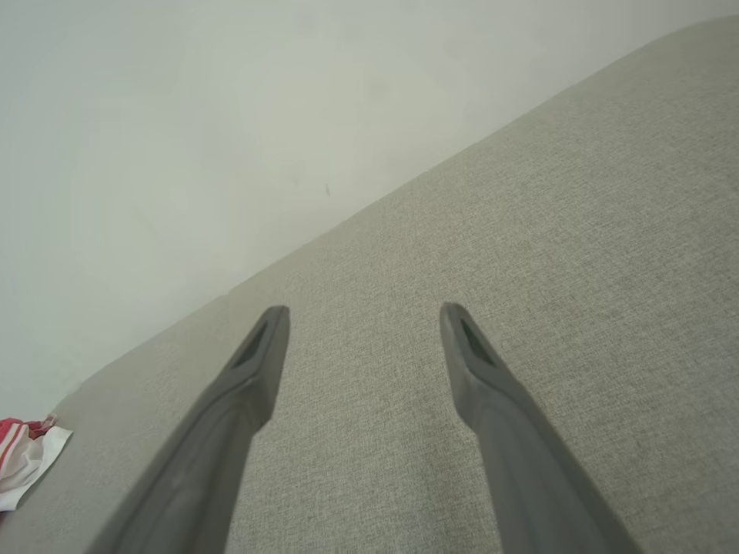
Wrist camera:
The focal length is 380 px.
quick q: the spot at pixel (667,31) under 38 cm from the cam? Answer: no
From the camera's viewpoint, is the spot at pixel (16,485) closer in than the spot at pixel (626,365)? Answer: no
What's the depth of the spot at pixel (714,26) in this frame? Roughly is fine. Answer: about 34 cm
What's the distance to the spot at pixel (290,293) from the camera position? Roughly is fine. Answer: about 36 cm
